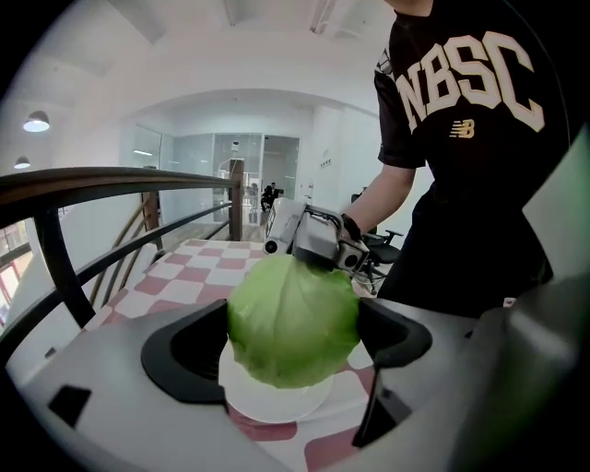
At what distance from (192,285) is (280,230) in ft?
1.009

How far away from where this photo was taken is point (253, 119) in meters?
2.870

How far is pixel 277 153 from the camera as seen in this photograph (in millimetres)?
3546

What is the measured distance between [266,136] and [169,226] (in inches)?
145.95

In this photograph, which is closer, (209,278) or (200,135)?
(209,278)

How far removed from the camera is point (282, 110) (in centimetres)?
291.7

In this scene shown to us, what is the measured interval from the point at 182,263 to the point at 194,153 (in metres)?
4.319

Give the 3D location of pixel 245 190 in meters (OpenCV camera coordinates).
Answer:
(-1.353, -1.216, 3.623)

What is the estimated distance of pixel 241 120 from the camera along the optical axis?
110.55 inches

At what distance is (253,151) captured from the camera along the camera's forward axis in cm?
331.0

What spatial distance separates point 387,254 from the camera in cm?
123.6

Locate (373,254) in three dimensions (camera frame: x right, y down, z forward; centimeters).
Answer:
(77.6, 20.2, 125.9)

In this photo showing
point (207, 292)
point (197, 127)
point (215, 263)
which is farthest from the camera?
point (197, 127)

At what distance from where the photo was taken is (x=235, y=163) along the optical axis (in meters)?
1.472

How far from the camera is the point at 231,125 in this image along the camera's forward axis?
2824 mm

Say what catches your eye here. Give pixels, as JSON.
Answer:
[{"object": "dish", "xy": [268, 403]}, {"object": "cabbage", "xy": [292, 324]}]

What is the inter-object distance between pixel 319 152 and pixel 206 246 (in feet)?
9.681

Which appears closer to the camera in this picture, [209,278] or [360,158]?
[209,278]
